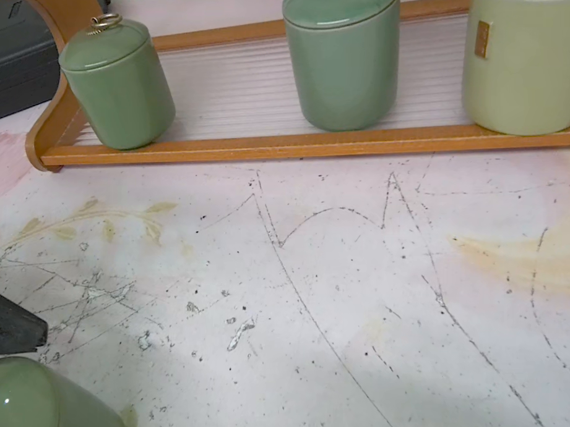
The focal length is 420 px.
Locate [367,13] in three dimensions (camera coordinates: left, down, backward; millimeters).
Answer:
(-50, -116, -268)

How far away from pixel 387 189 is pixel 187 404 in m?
0.19

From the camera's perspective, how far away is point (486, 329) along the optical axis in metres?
0.24

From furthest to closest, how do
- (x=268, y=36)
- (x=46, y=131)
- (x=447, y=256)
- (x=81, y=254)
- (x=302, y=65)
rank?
1. (x=268, y=36)
2. (x=46, y=131)
3. (x=81, y=254)
4. (x=302, y=65)
5. (x=447, y=256)

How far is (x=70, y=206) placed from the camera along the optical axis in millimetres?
369

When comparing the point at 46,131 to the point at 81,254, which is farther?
the point at 46,131

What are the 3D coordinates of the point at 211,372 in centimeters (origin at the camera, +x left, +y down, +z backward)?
(4.6, 9.2, -25.1)

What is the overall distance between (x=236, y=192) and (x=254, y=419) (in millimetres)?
168

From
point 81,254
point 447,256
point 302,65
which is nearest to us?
point 447,256

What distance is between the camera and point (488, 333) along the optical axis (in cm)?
23.7

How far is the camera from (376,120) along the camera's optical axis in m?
0.33

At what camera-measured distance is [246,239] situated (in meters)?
0.31

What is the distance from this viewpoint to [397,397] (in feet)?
0.74

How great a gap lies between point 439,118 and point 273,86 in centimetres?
15.3

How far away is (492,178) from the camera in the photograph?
300 mm

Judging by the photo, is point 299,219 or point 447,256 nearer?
point 447,256

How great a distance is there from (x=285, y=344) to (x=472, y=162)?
0.604 feet

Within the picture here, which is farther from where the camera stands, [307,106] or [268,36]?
[268,36]

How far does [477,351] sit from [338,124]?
176 mm

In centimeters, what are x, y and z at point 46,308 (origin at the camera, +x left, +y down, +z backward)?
(18.3, 6.8, -30.5)

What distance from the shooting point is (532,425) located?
0.677 ft

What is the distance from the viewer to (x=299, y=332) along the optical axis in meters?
0.26

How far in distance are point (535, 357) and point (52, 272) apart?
33.7 centimetres
